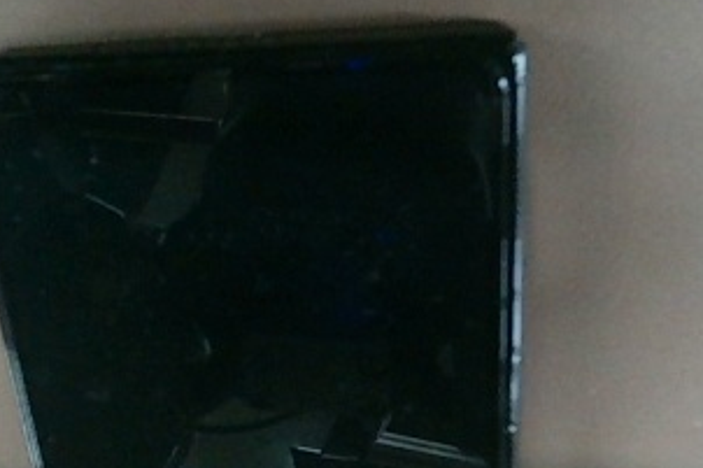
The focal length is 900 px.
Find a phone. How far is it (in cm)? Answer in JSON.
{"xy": [250, 236], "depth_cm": 11.7}
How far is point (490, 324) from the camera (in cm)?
11.9
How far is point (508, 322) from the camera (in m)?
0.120
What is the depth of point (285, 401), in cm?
12.6
